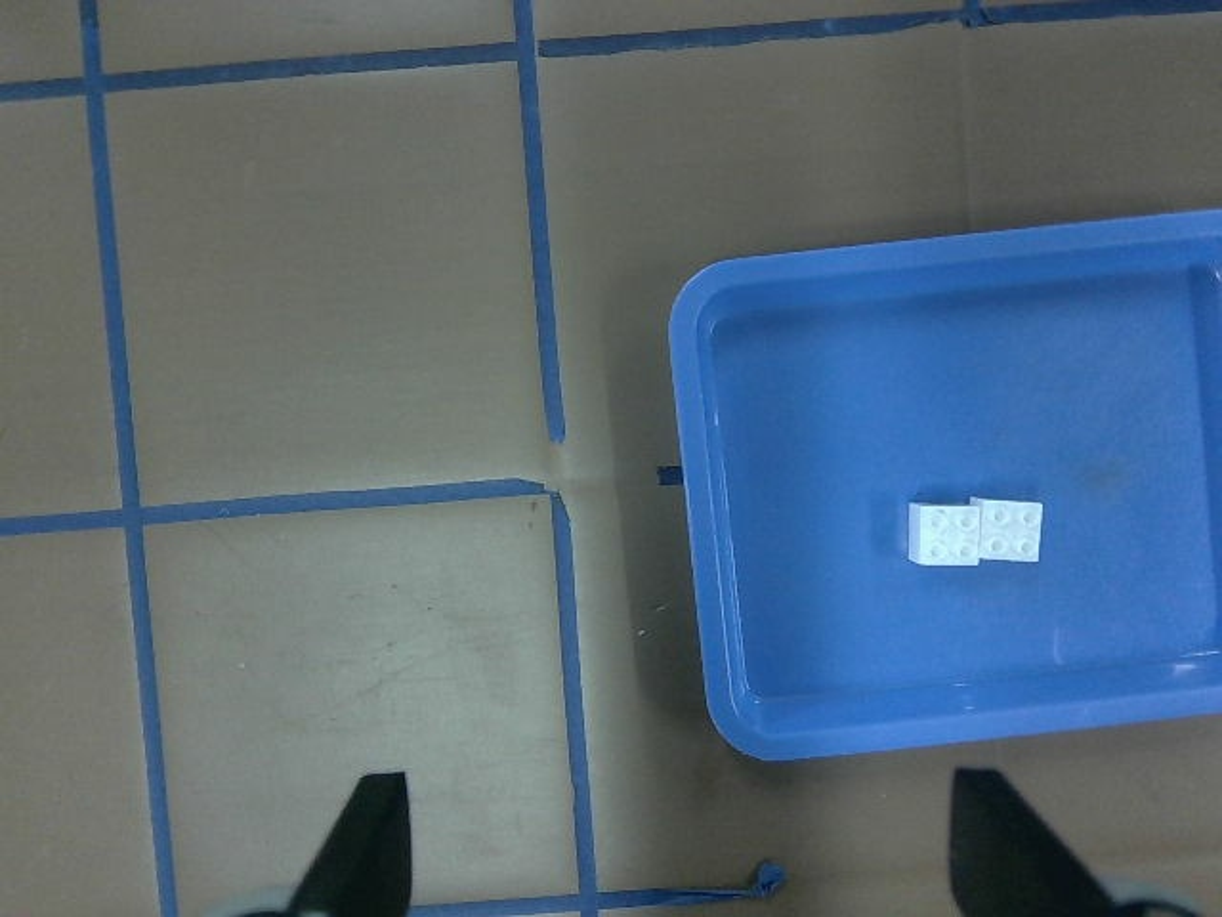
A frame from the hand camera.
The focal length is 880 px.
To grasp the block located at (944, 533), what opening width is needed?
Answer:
approximately 1.4 in
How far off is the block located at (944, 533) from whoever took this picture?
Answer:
approximately 18.8 in
